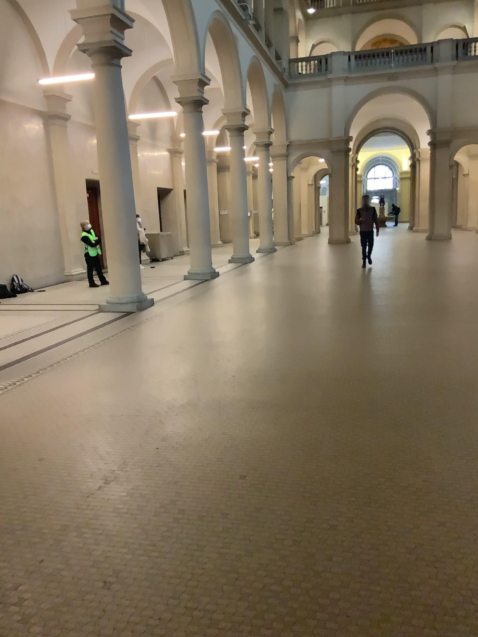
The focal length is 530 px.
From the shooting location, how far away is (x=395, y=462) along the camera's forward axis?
317cm

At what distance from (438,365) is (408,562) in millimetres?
2891

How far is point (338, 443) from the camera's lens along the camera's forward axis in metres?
3.49

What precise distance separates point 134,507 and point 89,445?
0.93m

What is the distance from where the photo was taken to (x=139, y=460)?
11.1ft

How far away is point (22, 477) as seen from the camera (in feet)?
10.5

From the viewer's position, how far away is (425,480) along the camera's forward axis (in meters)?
2.96

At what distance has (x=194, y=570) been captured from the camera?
2.30m

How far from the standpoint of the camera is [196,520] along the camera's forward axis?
2.68 metres

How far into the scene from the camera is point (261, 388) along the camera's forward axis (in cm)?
460

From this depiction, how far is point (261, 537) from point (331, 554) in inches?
13.4

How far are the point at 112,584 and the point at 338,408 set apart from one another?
231 cm

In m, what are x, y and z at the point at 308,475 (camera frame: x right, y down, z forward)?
(0.41, 0.96, 3.09)

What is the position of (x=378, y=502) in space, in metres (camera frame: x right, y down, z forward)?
(0.73, 1.00, 2.76)

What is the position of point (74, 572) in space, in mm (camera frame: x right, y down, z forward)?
(-720, 1151, 2328)

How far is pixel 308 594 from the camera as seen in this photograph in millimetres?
2129
